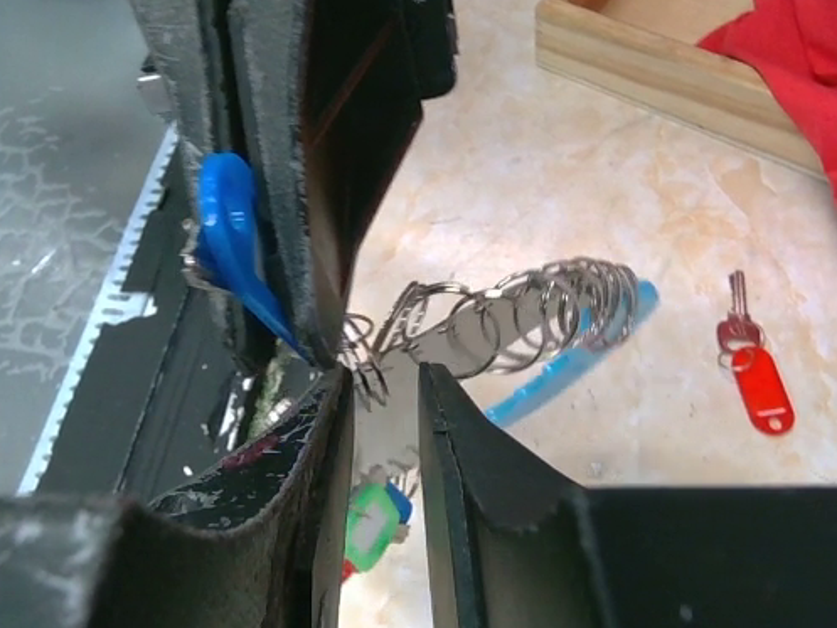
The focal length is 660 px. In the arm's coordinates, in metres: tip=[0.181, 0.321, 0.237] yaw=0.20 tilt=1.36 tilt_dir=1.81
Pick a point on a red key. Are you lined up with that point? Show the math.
Red key: pixel (770, 411)
Spot straight below the gripper: (389, 376)
Offset right in the picture ≈ 0.166 m
Offset up in the picture ≈ 0.051 m (measured parallel to the ground, though from here the point appears below the landing spot)
Picture right, in the arm's axes = (cos(yaw), sin(yaw)) = (cos(0.20), sin(0.20)) = (0.980, 0.199)
Picture up, in the arm's axes = (-sin(yaw), cos(yaw)) = (-0.199, 0.980)
Move = offset right × picture right + offset up × picture up = 0.166 × (0.980, 0.199) + 0.051 × (-0.199, 0.980) = (0.153, 0.083) m
New position = tip + move = (0.181, 0.321) + (0.153, 0.083) = (0.334, 0.404) m
Distance to move = √(0.153² + 0.083²) = 0.174 m
Lined up (within 0.02 m)? 0.174 ≥ 0.02, so no
